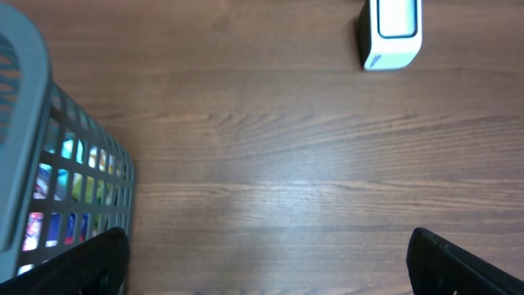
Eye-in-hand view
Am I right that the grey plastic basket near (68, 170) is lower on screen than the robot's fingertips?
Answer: no
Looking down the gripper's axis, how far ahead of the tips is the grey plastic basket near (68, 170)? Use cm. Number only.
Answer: 13.0
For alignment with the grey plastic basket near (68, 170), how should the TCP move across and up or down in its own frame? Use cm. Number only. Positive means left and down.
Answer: [17.3, 4.9]
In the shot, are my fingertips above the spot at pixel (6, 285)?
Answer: yes
